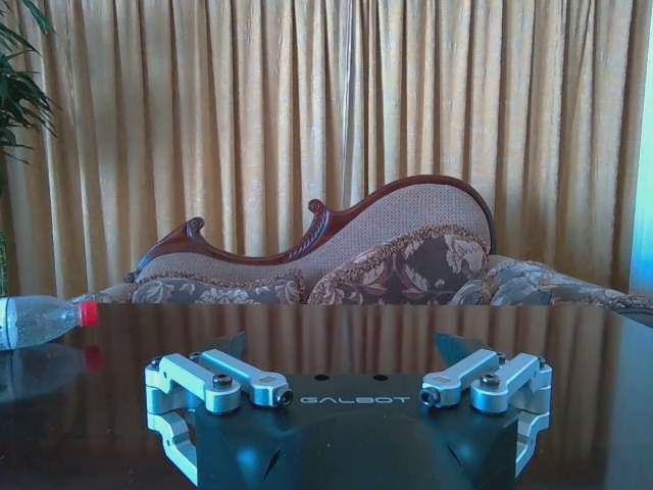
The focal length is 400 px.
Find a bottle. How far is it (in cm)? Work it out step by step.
Position in the image: (33, 321)
Edge pixels: (48, 296), (48, 340)
Span in pixels = 340 - 296 = 44 px
Actual span ~ 5.3 cm
Distance = focal length * actual span / span in pixels = 400 * 5.3 / 44 = 48.2 cm
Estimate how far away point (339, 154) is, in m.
2.288
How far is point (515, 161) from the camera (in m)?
2.280
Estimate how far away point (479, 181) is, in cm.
229.7
